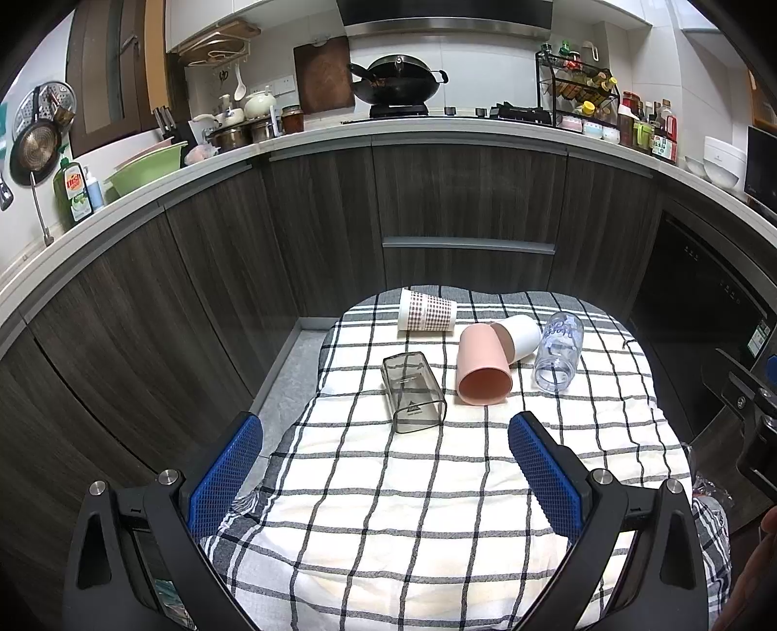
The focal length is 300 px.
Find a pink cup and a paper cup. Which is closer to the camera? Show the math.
Pink cup: pixel (484, 380), depth ~ 39.6 cm
Paper cup: pixel (422, 312), depth ~ 47.9 cm
Depths: 39.6 < 47.9
Closer to the camera: pink cup
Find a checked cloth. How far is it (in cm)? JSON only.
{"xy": [368, 526], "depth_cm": 27.3}
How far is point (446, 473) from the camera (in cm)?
31.8
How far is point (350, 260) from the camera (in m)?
1.043
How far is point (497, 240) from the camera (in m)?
0.903
